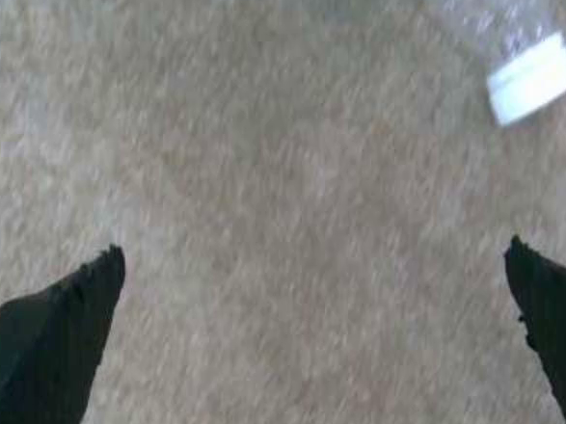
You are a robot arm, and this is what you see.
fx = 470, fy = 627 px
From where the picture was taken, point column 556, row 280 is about 10.6 centimetres away.
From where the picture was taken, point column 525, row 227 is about 22.7 centimetres away.
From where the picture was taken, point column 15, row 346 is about 8.3 centimetres away.
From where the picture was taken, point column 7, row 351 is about 8.2 centimetres away.
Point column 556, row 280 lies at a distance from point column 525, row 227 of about 13.3 centimetres.
